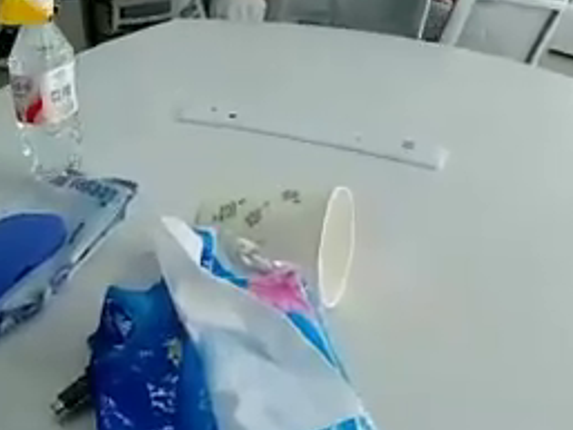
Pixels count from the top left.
Give the depth of pixel x=520, y=56 relative to the camera.
Options: 10.8 inches | 23.1 inches | 5.1 inches | 49.1 inches
-> 49.1 inches
Can you tell how far pixel x=520, y=411 is from the camera?
Options: 4.1 inches | 8.7 inches
-> 8.7 inches
How far away from the viewer does pixel x=293, y=350 sit?
Options: 6.2 inches | 9.0 inches
-> 6.2 inches
Give me the direct distance from pixel x=520, y=56 to pixel x=386, y=38.
Options: 14.5 inches | 9.1 inches | 23.0 inches
-> 23.0 inches
is pixel x=386, y=38 more distant from the lens than pixel x=217, y=422
Options: Yes | No
-> Yes
What depth does the camera see pixel x=293, y=364 at?
Options: 6.1 inches | 3.1 inches | 1.6 inches
-> 6.1 inches
distance from camera to pixel x=322, y=366?
Options: 8.9 inches | 6.1 inches | 4.1 inches
-> 6.1 inches
